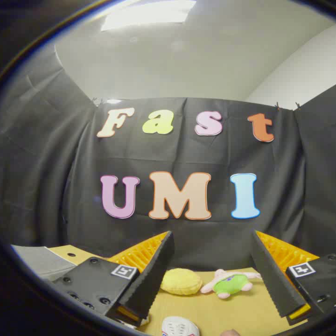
The segment joining the white ceiling at column 202, row 60 and the small plush toy at column 232, row 283 has a length of 227.2 centimeters.
The camera is separated from the round yellow cushion at column 180, row 280 by 41.9 centimeters.
The small plush toy at column 232, row 283 sits 35.1 centimeters from the camera.
The z-distance from the camera to the white ceiling at column 202, row 60 is 141.8 centimeters.
As far as I can tell, the spot at column 138, row 235 is 86.6 centimeters from the camera.
Measured from the camera, the spot at column 178, row 186 is 92.6 centimeters away.
